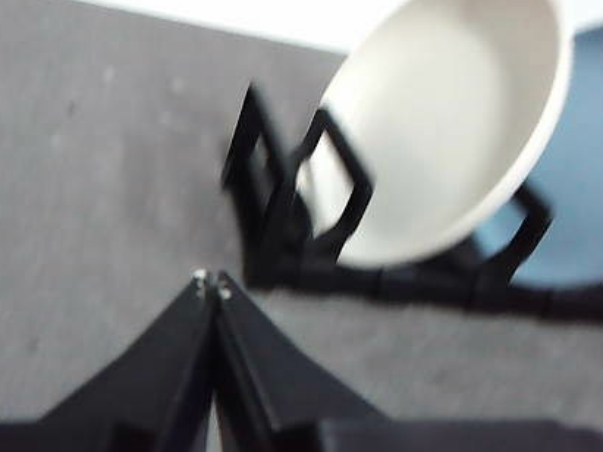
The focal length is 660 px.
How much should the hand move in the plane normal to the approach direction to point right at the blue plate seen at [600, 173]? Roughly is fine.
right: 0.25 m and down: 0.09 m
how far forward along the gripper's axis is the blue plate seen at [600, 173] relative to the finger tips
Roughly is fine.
0.29 m
